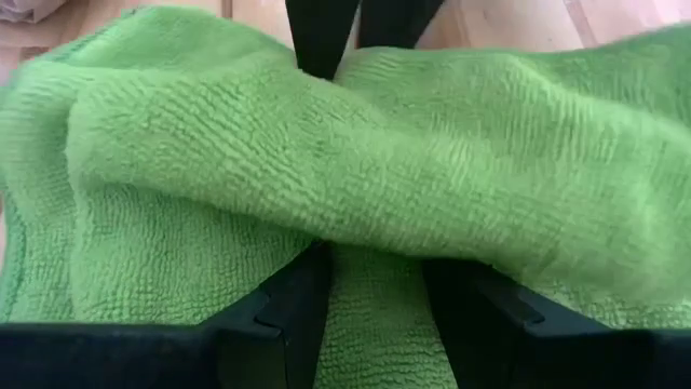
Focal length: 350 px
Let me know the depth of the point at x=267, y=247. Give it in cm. 10.8 centimeters.
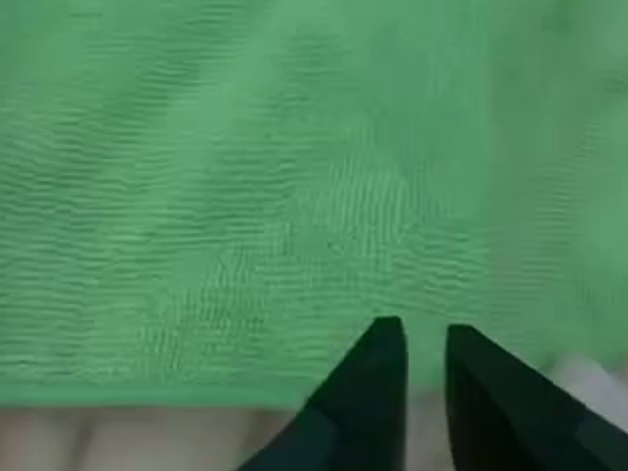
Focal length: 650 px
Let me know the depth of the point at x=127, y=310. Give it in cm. 13.8 centimeters.
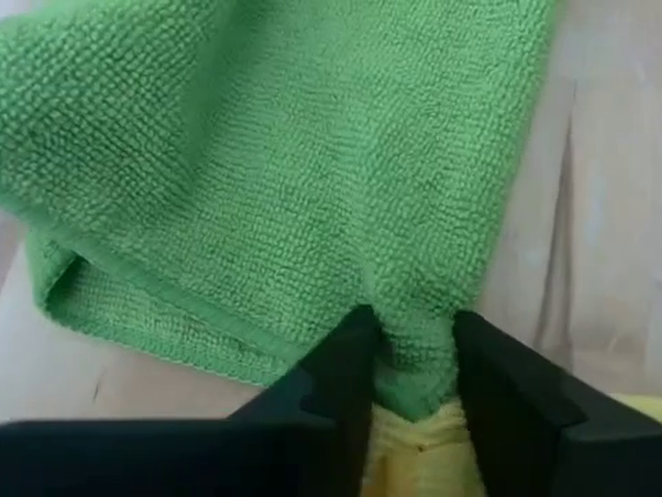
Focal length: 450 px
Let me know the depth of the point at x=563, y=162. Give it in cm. 10.0 centimeters.
